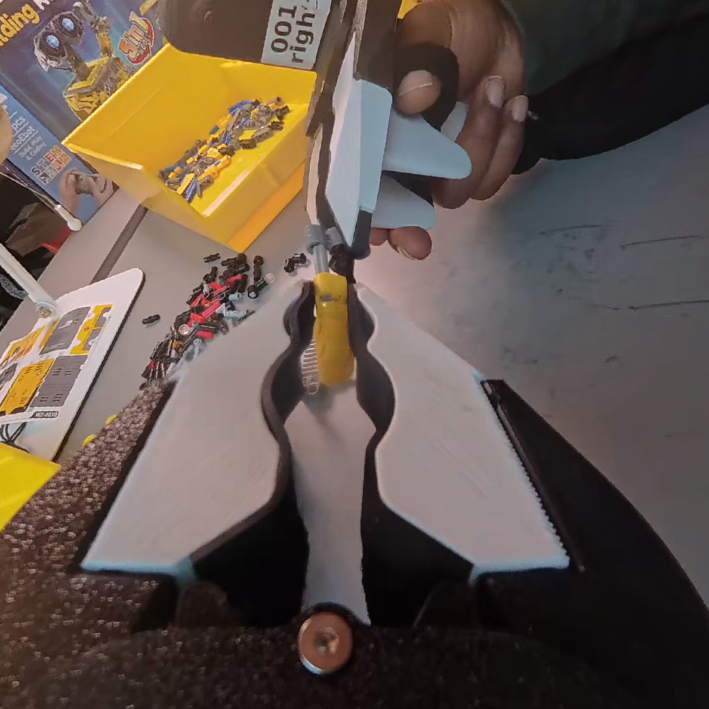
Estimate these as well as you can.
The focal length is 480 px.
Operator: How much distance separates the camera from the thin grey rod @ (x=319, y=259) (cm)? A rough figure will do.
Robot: About 16 cm.
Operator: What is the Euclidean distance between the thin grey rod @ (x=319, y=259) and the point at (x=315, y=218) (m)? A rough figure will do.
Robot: They're about 0.03 m apart.
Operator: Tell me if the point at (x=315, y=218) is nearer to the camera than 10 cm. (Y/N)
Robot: N
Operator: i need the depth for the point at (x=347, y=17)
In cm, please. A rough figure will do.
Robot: That's 21 cm.
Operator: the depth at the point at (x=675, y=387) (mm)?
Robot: 188 mm.
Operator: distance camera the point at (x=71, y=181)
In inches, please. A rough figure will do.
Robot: It's roughly 24 in from the lens.
